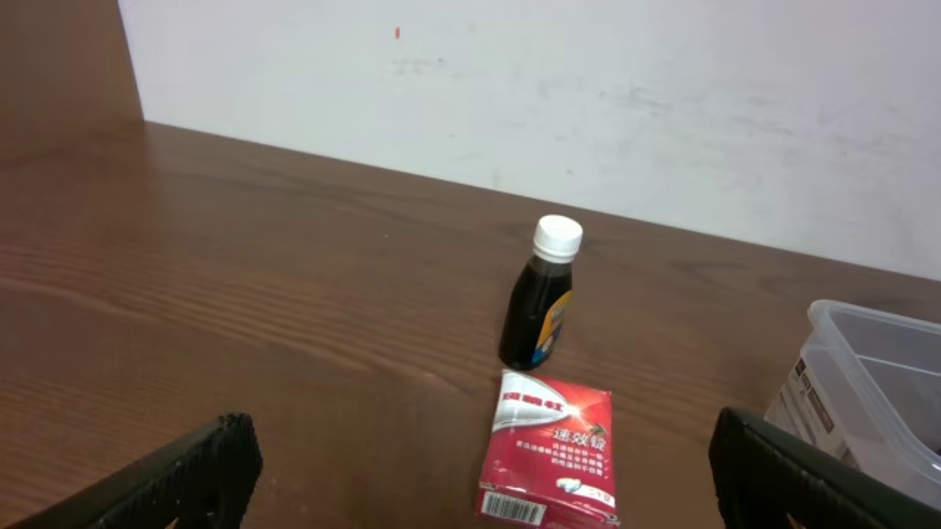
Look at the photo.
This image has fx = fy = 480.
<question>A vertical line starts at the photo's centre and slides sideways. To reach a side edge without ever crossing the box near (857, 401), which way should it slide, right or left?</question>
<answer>left</answer>
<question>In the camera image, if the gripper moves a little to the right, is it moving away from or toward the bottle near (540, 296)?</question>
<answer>toward</answer>
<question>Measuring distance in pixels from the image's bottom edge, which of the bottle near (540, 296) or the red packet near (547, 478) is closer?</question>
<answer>the red packet</answer>
